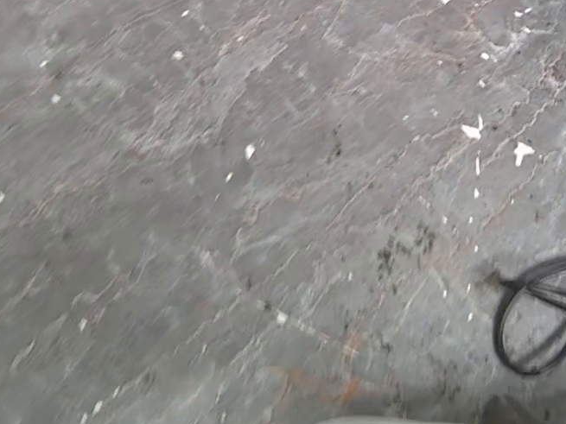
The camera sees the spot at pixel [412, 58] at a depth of 309 millimeters.
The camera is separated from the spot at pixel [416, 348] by 271 millimeters.
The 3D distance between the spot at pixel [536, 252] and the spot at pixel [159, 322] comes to 175 millimeters.
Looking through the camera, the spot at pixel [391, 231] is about 285 millimeters away.
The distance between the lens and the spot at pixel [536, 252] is 281 millimeters.
